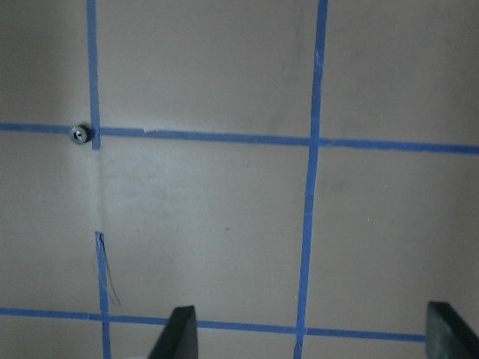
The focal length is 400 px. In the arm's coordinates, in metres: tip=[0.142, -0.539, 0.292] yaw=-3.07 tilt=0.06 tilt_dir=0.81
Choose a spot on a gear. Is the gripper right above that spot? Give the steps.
Gear: pixel (81, 135)
Where the gripper would land: (301, 182)
Gap right in the picture: about -0.247 m
Gap up in the picture: about 0.058 m
Picture right, in the arm's axes = (cos(yaw), sin(yaw)) = (cos(-3.07), sin(-3.07)) = (-0.997, -0.072)
Picture up, in the arm's axes = (-sin(yaw), cos(yaw)) = (0.072, -0.997)
Move = gap right * picture right + gap up * picture up = -0.247 * (-0.997, -0.072) + 0.058 * (0.072, -0.997) = (0.250, -0.040) m
New position = tip + move = (0.142, -0.539) + (0.250, -0.040) = (0.392, -0.579) m
Length of the move = sqrt(0.250^2 + (-0.040)^2) = 0.253 m
Lined up (within 0.02 m)? 0.253 >= 0.02, so no
